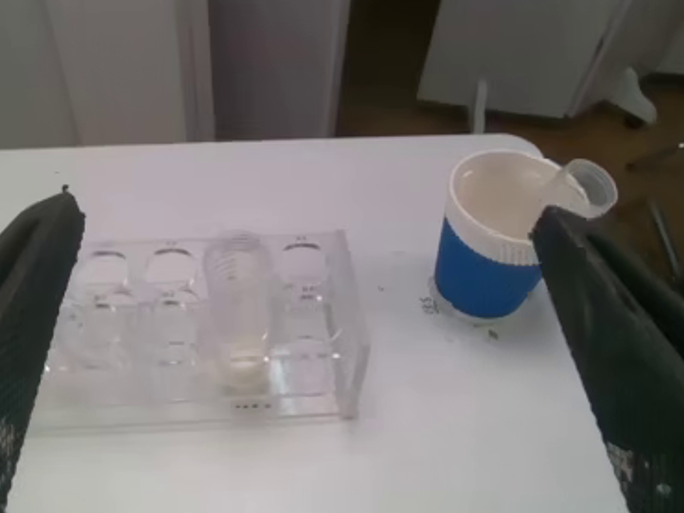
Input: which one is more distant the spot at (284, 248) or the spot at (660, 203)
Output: The spot at (660, 203)
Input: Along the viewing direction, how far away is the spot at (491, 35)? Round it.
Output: 60 inches
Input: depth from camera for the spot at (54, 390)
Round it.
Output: 13 inches
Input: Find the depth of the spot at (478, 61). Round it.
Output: 62 inches
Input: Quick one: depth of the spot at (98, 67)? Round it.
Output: 44 inches
